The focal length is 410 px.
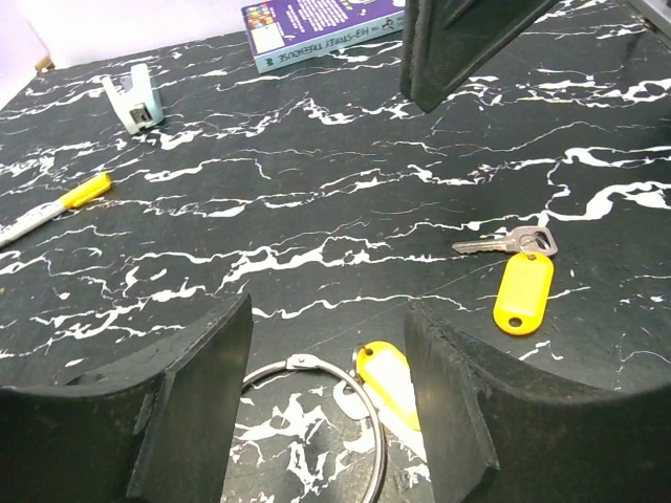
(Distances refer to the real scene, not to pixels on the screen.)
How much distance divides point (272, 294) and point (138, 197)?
16.7 centimetres

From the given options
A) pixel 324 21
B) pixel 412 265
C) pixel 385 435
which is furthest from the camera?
pixel 324 21

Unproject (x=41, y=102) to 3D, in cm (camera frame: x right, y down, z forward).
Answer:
(-36.1, -19.2, 51.1)

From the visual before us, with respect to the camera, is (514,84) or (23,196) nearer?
(514,84)

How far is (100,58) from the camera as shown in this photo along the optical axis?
607 mm

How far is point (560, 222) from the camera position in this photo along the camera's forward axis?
0.231m

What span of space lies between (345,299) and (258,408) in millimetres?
72

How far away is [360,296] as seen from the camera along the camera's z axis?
0.226 meters

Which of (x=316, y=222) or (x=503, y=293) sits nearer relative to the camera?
(x=503, y=293)

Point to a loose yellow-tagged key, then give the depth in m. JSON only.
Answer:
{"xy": [521, 286], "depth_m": 0.203}

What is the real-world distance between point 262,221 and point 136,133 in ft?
0.694

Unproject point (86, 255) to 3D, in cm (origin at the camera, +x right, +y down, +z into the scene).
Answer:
(-17.6, 0.1, 29.6)

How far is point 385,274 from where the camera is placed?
0.233m

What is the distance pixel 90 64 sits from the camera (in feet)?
1.854

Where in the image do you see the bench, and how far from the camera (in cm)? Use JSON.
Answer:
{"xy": [316, 178], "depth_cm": 30.0}

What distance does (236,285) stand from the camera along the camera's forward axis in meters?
0.249

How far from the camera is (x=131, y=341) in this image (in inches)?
9.34

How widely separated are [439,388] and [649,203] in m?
0.210

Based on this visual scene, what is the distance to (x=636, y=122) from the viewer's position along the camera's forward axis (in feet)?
0.893

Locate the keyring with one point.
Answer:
(305, 363)
